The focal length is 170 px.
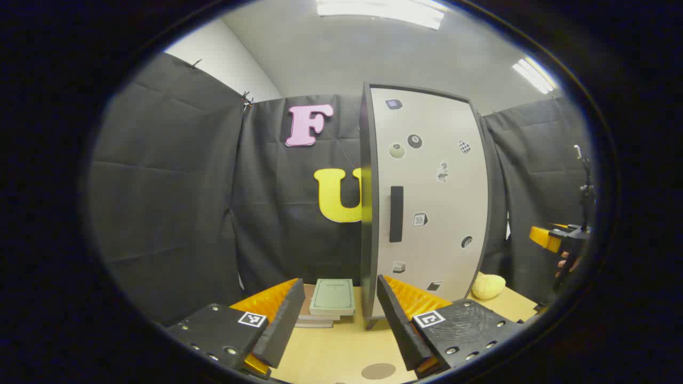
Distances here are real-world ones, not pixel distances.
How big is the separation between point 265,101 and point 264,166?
603 millimetres

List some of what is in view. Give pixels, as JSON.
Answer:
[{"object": "white wall", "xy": [224, 58]}]

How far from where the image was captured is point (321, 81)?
224.6cm

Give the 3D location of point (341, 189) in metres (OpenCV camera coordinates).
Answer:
(0.009, -0.040, 0.948)

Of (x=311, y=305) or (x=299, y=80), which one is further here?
(x=299, y=80)

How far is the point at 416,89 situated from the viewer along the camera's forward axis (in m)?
0.43

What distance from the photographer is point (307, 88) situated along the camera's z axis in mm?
2411

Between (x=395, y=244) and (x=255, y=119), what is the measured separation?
47.09 inches

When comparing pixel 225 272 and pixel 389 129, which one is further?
pixel 225 272

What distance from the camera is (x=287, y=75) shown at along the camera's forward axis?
6.985 feet

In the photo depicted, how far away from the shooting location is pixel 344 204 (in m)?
0.94

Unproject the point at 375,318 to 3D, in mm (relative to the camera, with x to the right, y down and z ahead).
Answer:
(126, 484, 430)

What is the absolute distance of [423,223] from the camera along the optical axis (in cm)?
42.1

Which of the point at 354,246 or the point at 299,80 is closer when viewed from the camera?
the point at 354,246

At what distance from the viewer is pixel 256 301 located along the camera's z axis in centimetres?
9.5

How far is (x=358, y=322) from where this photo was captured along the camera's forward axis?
0.54 meters

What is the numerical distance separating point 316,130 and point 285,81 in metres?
2.35

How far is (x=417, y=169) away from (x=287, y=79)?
119.98 inches
